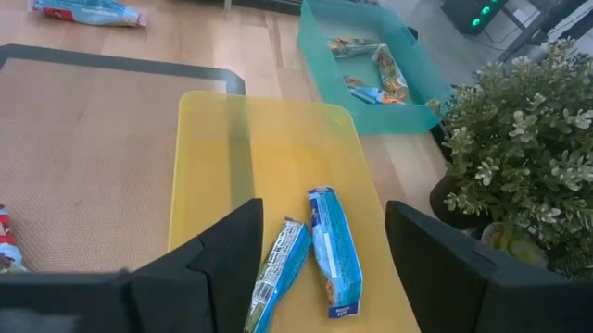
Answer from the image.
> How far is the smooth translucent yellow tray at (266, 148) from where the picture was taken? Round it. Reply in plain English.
Along the camera's viewing axis, the smooth translucent yellow tray is 37 cm out.
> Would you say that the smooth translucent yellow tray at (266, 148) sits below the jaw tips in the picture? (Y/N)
N.
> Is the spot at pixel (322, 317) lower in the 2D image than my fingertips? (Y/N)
Y.
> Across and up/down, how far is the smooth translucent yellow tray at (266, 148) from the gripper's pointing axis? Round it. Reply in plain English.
The sideways and vertical offset from the gripper's axis to the smooth translucent yellow tray at (266, 148) is 5 cm left and 6 cm down.
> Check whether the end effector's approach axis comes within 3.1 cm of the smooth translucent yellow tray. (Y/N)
N
